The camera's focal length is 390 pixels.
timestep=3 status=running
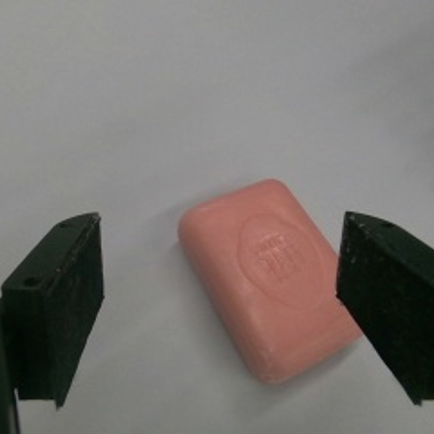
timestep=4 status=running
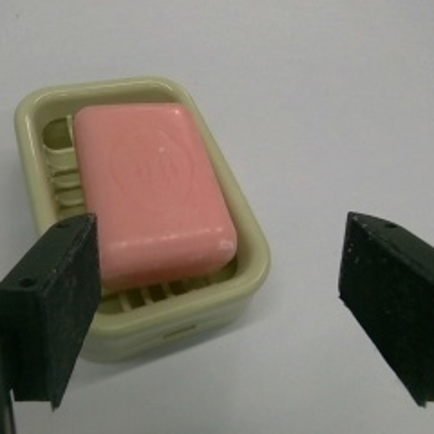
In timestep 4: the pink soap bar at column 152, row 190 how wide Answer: 5.1cm
